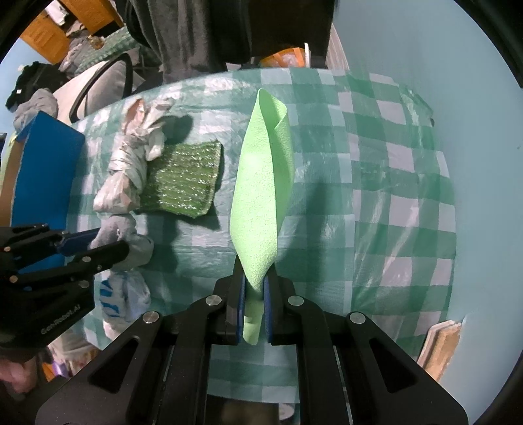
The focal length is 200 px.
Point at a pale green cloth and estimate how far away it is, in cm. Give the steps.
Location: (265, 167)
Edge pixels: (231, 212), (282, 220)
Size in pixels = sqrt((282 - 231)^2 + (220 - 212)^2) = 52 px
Actual size: about 2.9 cm
Distance from the camera = focal length * actual size / size in pixels = 200 * 2.9 / 52 = 11.2 cm
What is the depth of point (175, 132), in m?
0.211
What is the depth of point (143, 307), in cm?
16.4
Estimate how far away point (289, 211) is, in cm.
18.0
